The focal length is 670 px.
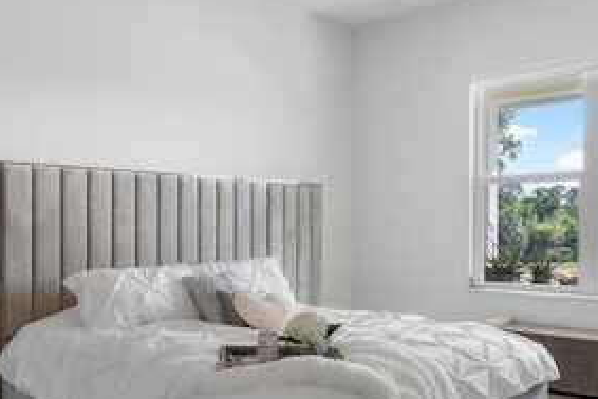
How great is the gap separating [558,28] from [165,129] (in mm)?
2841

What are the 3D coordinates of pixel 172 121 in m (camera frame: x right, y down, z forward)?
(-0.87, -0.53, 4.54)

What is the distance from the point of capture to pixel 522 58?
5.07 metres

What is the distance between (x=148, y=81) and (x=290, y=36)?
4.91ft

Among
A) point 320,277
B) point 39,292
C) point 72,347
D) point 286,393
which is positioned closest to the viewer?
point 286,393

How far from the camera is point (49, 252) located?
353 cm

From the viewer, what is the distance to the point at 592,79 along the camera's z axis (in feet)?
15.9

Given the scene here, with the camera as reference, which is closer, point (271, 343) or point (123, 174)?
point (271, 343)

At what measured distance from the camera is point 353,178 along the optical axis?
601 cm

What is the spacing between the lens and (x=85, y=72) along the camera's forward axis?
4.04 meters

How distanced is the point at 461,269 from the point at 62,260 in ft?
10.1

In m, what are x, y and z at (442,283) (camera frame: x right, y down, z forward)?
(1.13, 0.68, 5.38)

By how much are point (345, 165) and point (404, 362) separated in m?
3.52

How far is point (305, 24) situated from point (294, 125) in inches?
34.0

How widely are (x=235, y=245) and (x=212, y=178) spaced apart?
1.63ft

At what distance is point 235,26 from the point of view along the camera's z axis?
499cm

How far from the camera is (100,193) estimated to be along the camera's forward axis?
12.4ft

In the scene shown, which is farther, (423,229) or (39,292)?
(423,229)

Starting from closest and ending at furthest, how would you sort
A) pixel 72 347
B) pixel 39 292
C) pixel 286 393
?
pixel 286 393, pixel 72 347, pixel 39 292

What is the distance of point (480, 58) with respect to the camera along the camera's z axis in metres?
5.28

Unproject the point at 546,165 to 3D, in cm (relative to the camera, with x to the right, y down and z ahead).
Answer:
(181, -24, 511)

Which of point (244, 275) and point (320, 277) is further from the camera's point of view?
point (320, 277)

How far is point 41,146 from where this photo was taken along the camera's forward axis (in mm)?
3795
